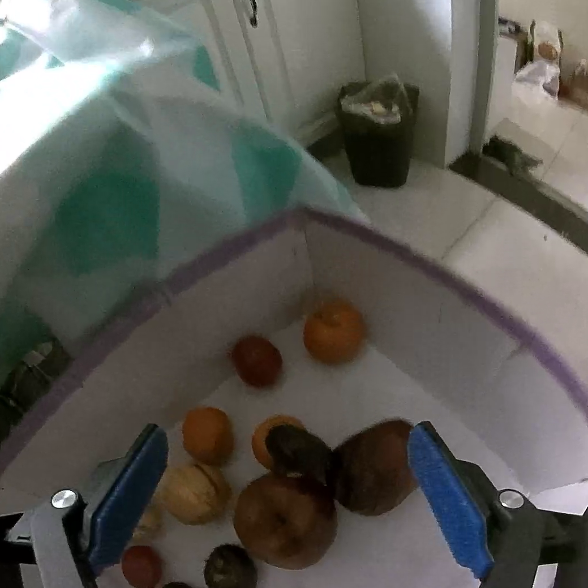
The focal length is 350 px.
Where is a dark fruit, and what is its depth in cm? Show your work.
Location: (299, 451)
Endpoints: (264, 442), (334, 463)
Apparent size = sqrt((334 - 264)**2 + (463 - 442)**2) = 73 px
Physical size ~ 4.4 cm
Depth = focal length * physical size / apparent size = 350 * 4.4 / 73 = 21.1 cm
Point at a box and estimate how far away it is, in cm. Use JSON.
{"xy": [532, 395], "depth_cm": 16.6}
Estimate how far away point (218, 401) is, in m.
0.283
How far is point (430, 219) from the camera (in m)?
0.901
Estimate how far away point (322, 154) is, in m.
1.072
